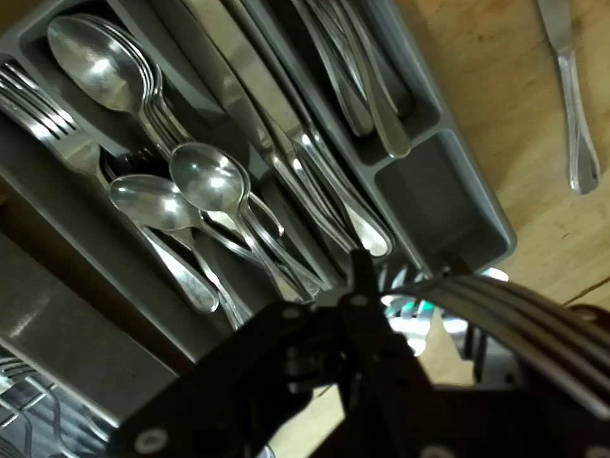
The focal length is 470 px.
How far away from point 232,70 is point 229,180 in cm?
7.1

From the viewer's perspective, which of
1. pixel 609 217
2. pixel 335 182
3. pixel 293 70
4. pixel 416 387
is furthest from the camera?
pixel 609 217

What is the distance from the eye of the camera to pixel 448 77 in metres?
0.331

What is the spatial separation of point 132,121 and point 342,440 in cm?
27.7

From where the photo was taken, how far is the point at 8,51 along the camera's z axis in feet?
0.856

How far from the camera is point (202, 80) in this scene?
30.9cm

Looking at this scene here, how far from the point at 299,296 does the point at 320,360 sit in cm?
26.5

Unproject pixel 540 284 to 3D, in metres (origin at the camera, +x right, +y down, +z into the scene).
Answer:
(0.210, 0.049, 0.410)

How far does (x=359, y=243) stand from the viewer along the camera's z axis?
354 millimetres

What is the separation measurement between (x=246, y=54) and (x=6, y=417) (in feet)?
1.078

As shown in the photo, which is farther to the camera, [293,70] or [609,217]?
[609,217]

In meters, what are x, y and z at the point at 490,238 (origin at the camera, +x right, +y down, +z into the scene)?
(0.142, 0.007, 0.354)

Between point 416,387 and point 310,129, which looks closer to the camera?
point 416,387

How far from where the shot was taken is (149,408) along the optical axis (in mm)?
88

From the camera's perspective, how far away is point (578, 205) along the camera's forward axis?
0.383 metres

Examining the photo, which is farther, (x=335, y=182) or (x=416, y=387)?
(x=335, y=182)

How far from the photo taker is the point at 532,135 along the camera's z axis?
35.4 centimetres

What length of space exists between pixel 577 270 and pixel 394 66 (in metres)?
0.254

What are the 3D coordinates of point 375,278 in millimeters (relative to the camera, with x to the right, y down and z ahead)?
(21, 15, 142)

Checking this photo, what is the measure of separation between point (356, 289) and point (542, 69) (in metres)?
0.288

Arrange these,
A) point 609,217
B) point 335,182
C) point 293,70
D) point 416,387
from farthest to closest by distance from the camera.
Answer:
point 609,217 > point 335,182 > point 293,70 > point 416,387

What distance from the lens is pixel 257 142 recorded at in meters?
0.322

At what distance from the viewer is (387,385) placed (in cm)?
8.6
